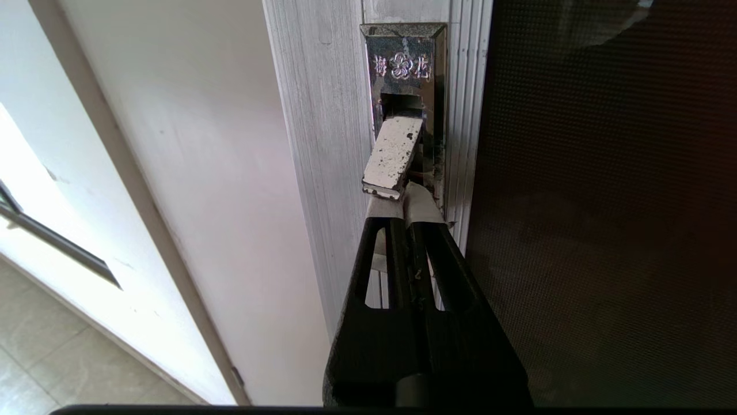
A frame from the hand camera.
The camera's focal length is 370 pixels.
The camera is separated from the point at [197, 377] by 1.3m.
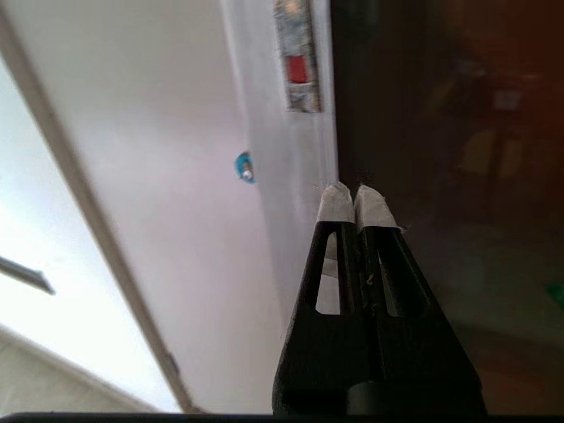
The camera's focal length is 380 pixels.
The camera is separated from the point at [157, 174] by 0.7m.
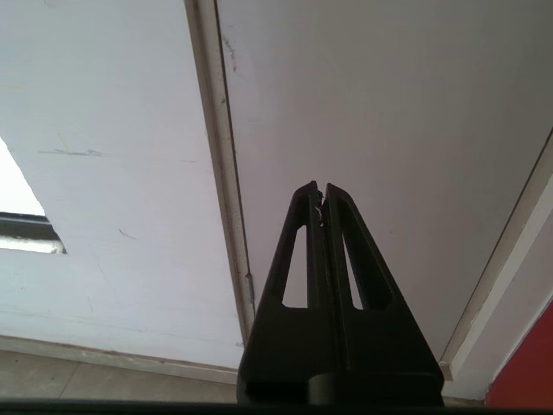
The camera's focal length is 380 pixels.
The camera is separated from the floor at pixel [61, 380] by 1.2m.
